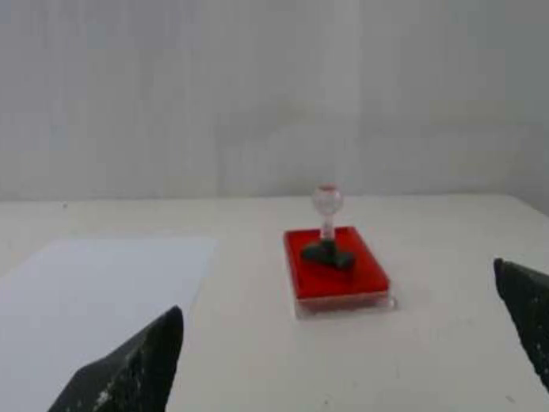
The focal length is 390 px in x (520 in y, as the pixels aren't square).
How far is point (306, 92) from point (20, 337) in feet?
1.438

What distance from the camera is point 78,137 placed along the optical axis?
0.646 meters

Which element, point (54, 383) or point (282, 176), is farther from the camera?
point (282, 176)

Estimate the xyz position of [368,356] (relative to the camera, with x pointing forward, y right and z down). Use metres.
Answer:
(0.305, 0.078, 0.093)

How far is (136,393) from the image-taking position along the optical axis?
91 mm

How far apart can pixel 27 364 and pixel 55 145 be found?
39.5 cm

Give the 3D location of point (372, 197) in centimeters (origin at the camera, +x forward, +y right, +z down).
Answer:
(64.1, 16.7, -1.1)

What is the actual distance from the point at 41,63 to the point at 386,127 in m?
0.536

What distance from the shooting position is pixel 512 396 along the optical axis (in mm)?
256

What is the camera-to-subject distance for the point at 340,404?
26.3cm

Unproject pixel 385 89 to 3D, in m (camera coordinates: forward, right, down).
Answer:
(0.609, 0.179, -0.140)

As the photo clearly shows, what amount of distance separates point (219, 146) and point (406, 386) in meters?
0.449

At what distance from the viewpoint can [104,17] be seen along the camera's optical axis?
0.603 metres

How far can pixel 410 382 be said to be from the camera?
276 millimetres

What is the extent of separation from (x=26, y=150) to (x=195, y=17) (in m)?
0.316

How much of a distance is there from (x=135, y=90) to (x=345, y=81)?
328 mm

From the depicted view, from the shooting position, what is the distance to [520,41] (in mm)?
576

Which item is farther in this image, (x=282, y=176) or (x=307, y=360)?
(x=282, y=176)

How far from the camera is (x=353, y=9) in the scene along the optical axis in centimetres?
57.8

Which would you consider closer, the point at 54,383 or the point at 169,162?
the point at 54,383

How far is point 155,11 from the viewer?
1.963 feet
